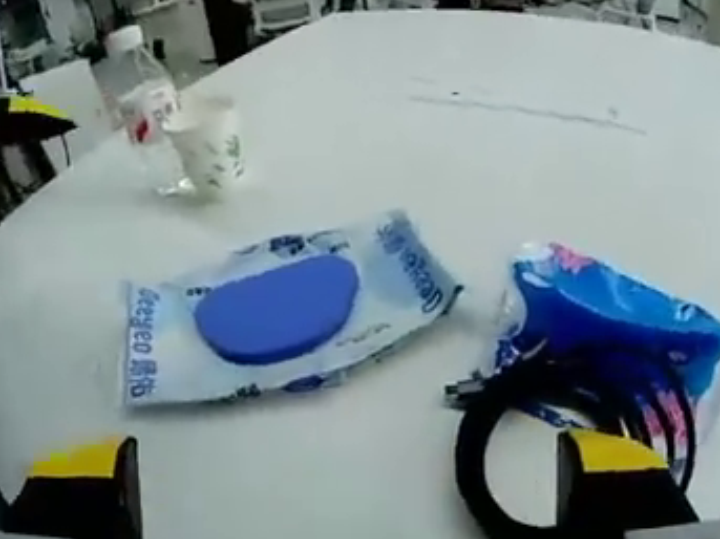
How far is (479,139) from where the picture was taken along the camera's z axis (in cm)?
42.6

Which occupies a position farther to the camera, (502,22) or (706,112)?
(502,22)

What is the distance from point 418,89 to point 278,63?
34.0 centimetres

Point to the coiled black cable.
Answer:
(477, 472)

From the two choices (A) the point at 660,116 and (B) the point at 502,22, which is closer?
(A) the point at 660,116

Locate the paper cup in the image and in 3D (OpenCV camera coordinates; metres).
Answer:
(213, 143), at (-0.131, -0.112, 0.370)

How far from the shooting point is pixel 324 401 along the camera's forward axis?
23.4cm

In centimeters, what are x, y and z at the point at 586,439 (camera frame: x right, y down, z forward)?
(5.6, 4.2, 9.4)

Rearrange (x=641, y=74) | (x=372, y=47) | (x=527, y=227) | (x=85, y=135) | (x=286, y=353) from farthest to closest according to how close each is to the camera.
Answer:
1. (x=85, y=135)
2. (x=372, y=47)
3. (x=641, y=74)
4. (x=527, y=227)
5. (x=286, y=353)

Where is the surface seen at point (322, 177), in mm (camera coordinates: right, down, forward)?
(-35, -87, 410)

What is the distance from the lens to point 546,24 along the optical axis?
787 millimetres

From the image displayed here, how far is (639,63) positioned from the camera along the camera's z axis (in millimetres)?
577

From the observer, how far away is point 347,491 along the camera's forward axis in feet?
0.633

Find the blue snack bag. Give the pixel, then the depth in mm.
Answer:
[618,321], 198 mm

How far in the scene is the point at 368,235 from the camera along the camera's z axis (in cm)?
32.0

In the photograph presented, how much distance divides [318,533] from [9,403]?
256 millimetres

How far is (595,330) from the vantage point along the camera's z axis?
20.5 centimetres

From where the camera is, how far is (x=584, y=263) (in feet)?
0.815

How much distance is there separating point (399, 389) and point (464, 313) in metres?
0.065

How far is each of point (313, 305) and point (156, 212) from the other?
0.236 m

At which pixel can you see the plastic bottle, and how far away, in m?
(143, 93), 0.363 m
